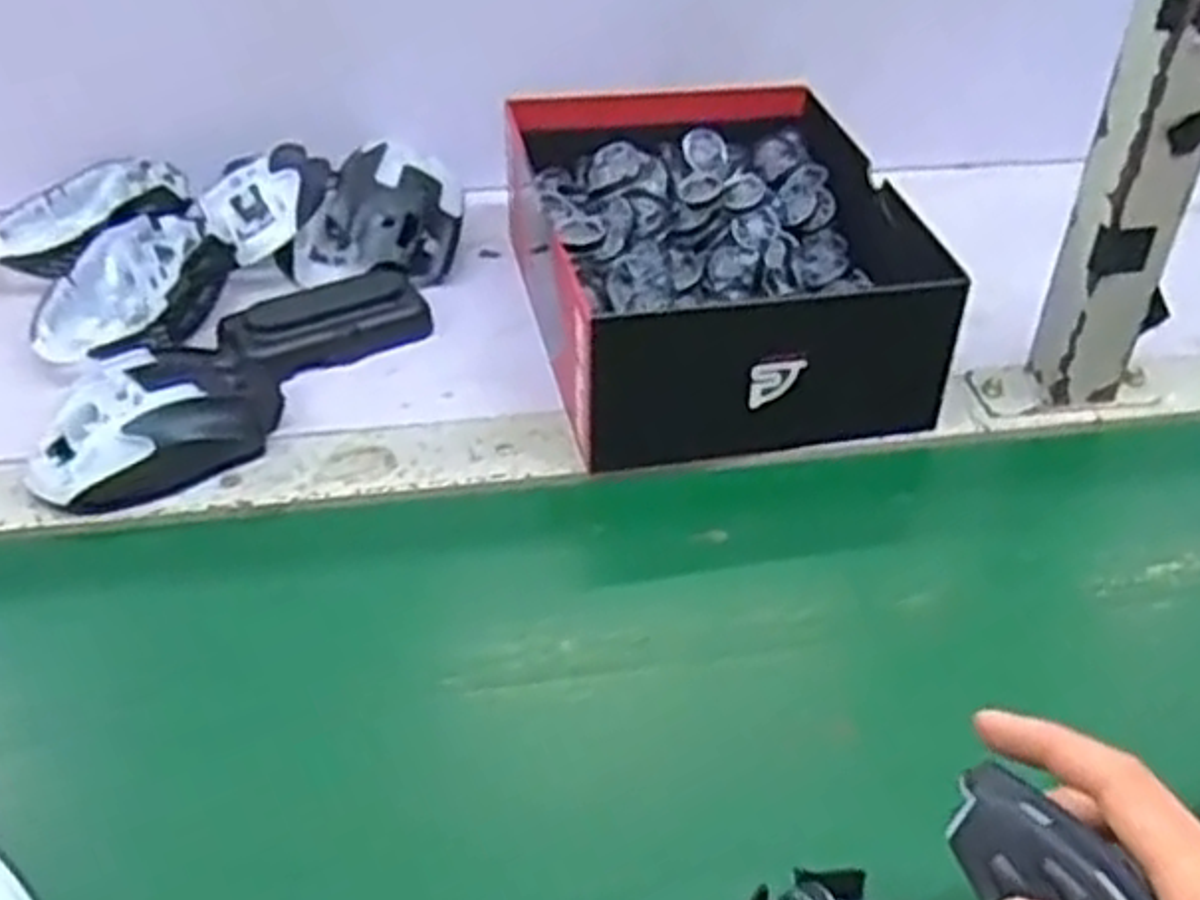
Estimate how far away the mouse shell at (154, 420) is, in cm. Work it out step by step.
Edge pixels: (24, 483), (281, 390)
Real size ≈ 12.9 cm
Apparent size = √((281 - 24)² + (483 - 390)²) = 273 px
Focal length ≈ 1200 px
Distance from the camera = focal length × real size / apparent size = 1200 × 12.9 / 273 = 56.7 cm
